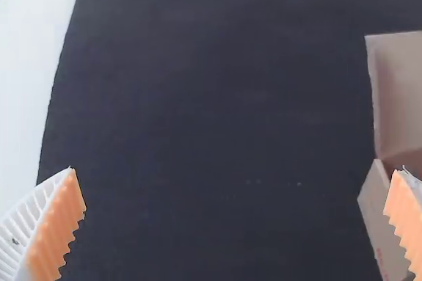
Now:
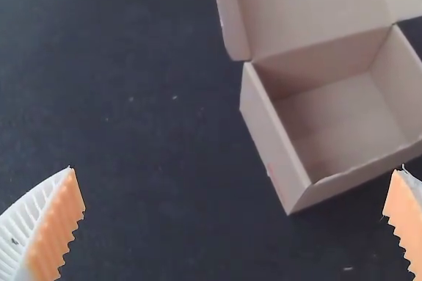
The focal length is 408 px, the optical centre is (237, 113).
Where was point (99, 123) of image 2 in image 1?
[223, 198]
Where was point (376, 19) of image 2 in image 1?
out of view
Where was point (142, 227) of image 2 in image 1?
out of view
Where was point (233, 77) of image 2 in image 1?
[351, 169]
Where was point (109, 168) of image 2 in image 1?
[230, 240]
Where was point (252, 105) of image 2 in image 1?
[373, 196]
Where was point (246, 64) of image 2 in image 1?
[375, 160]
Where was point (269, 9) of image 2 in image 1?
[400, 111]
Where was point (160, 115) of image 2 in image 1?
[283, 197]
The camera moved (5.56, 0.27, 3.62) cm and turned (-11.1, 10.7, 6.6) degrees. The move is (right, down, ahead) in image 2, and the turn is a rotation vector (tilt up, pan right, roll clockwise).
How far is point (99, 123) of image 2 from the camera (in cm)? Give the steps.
Same point in image 1: (223, 198)
Lens distortion: too large to triangulate
Depth ≈ 42.1 cm
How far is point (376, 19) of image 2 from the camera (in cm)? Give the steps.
Same point in image 1: out of view, so can't triangulate
Depth ≈ 38.2 cm
